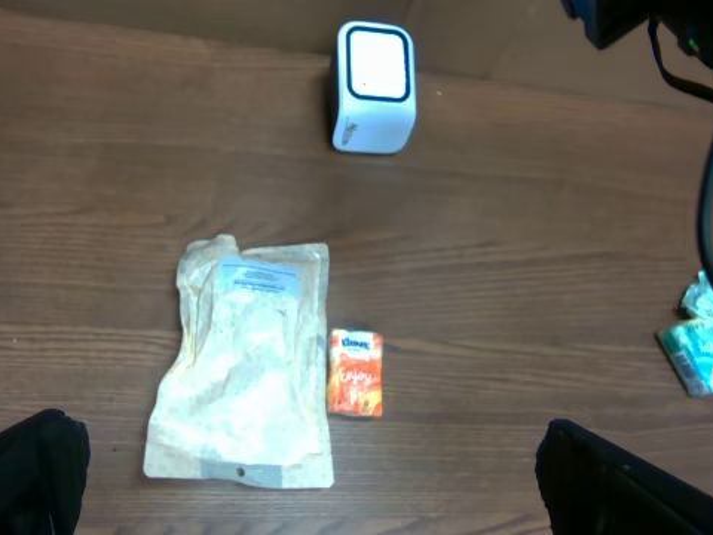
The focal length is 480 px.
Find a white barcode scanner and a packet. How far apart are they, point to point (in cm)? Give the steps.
White barcode scanner: at (373, 60), depth ≈ 52.7 cm
Packet: at (354, 393), depth ≈ 43.1 cm
Offset across the image ≈ 34.1 cm
Depth offset = 52.7 − 43.1 = 9.6 cm
Distance = √(offset across the image² + depth offset²) = √(34.1² + 9.6²) = 35.4 cm
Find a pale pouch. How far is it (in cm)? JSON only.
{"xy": [238, 425], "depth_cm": 40.4}
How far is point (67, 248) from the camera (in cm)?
45.9
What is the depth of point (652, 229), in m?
0.616
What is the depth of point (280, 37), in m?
0.604
